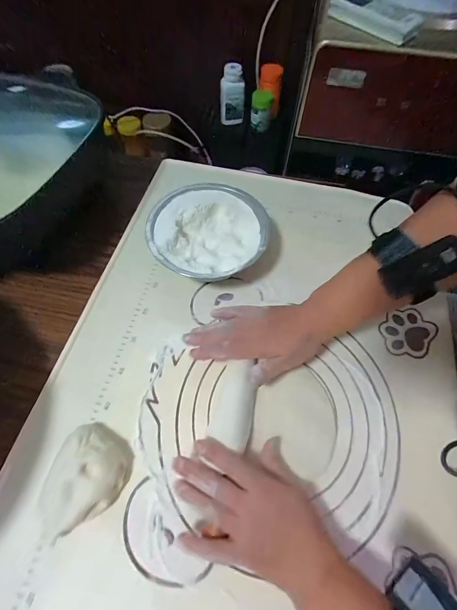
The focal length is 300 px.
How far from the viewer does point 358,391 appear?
377mm

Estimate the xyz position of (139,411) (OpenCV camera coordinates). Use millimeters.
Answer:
(-107, 127, 361)

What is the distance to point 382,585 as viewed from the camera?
29.1 cm

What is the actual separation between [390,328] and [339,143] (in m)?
0.339

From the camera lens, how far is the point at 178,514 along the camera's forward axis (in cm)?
31.3

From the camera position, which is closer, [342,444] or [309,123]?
[342,444]

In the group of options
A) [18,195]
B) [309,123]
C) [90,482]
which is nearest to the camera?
[90,482]

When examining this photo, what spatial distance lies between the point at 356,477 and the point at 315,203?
16.20 inches

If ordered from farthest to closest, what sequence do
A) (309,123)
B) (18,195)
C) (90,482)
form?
(309,123), (18,195), (90,482)

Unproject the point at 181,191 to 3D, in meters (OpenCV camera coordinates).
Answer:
(-0.070, -0.171, 0.454)

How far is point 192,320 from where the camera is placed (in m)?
0.420

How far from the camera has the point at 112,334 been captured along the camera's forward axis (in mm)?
404

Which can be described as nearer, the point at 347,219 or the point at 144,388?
the point at 144,388

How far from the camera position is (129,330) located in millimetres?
410

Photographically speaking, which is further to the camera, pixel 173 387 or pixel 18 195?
pixel 18 195

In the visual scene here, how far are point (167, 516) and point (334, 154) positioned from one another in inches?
23.65

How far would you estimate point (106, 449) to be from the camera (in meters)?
0.317

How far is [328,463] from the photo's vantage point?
0.339 metres

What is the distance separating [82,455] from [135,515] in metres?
0.083

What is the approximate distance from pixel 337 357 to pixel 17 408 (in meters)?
0.399

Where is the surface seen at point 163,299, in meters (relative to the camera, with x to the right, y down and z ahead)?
(-0.093, -0.007, 0.435)

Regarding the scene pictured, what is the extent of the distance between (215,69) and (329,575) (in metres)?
0.876

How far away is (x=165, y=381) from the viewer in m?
0.379
